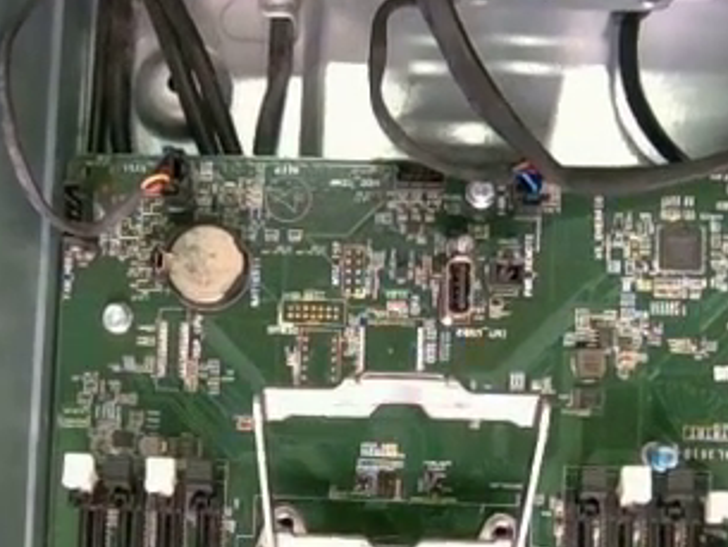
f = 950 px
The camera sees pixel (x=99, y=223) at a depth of 9.3 inches.
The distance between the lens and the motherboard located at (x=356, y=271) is 9.8 inches.
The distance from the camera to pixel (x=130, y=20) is 10.9 inches.
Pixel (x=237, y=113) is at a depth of 10.8 inches.
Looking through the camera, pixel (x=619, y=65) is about 10.4 inches away.
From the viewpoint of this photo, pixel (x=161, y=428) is 9.6 inches away.
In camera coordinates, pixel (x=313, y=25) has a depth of 10.8 inches.
